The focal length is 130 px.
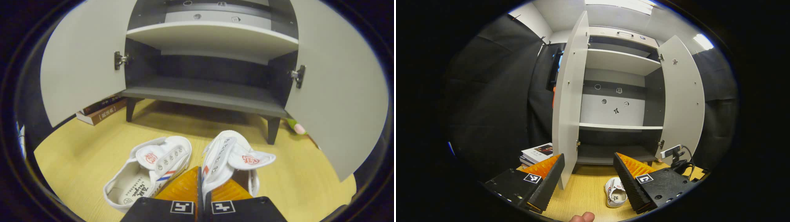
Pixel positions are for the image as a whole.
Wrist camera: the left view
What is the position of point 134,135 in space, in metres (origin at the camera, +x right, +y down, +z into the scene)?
(-0.181, 0.077, 0.322)

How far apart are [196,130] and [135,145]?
183 millimetres

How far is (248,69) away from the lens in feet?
1.565

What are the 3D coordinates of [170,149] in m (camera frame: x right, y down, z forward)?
(-0.049, 0.080, 0.218)

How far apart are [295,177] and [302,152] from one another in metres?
0.125

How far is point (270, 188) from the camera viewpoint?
0.182m

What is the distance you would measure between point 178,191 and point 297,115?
0.869ft

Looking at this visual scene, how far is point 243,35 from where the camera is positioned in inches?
9.50

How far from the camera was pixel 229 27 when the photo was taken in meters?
0.214

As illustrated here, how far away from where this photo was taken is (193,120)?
427 millimetres

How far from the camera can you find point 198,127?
0.389m

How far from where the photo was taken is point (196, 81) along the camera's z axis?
48.2cm

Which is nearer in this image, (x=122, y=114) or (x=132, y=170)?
(x=132, y=170)

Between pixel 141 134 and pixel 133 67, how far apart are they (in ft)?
0.796

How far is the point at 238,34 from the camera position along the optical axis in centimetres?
24.5

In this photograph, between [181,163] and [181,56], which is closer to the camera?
[181,163]

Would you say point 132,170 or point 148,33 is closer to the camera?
point 132,170
